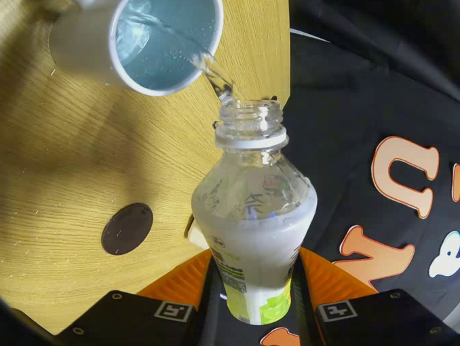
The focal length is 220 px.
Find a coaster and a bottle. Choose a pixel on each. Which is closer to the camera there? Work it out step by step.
Coaster: pixel (127, 229), depth ≈ 26.2 cm
Bottle: pixel (252, 222), depth ≈ 8.1 cm
Compare the depths: 8.1 < 26.2
Closer to the camera: bottle
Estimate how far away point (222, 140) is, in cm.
8.8
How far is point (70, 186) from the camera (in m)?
0.15
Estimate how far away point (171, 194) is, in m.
0.36
